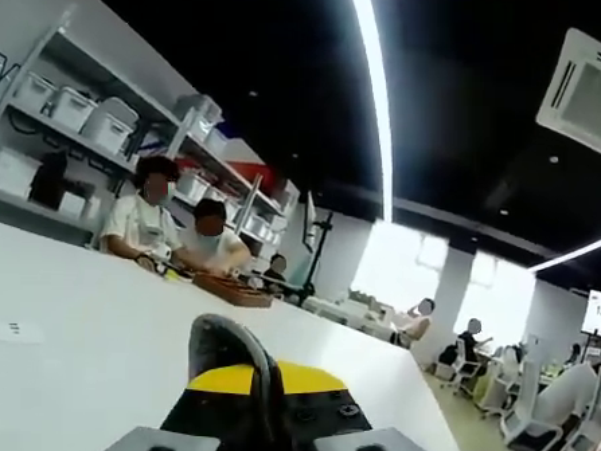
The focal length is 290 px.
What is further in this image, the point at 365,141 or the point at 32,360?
the point at 365,141

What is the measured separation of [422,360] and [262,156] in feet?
16.31

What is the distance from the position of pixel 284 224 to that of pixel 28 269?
4.61m

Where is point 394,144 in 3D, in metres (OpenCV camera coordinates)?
(1.214, -1.027, 3.387)

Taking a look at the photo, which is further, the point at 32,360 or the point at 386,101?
the point at 386,101

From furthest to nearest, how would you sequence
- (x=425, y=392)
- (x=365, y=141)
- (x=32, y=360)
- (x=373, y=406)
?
(x=365, y=141)
(x=425, y=392)
(x=373, y=406)
(x=32, y=360)

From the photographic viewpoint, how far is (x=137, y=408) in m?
0.21

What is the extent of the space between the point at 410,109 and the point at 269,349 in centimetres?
279.8

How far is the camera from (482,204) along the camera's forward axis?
151.01 inches

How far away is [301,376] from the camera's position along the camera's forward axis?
0.292 feet

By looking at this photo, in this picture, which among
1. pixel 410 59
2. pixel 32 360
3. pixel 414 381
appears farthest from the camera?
pixel 410 59

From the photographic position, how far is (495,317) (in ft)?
15.24

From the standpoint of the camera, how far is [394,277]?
5.43 meters

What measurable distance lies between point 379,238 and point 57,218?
17.724 feet

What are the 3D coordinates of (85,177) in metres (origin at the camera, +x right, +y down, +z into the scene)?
(-1.961, -0.473, 2.055)

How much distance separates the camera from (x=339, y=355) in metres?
0.85

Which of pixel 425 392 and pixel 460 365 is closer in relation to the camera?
pixel 425 392

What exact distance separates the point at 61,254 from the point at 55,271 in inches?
6.92

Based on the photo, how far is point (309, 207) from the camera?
2010 mm

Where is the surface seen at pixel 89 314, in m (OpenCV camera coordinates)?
(-0.345, 0.148, 0.358)

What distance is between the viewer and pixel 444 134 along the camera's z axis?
2.80 m

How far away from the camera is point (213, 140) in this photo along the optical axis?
9.242 ft

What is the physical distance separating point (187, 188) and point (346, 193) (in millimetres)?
3384
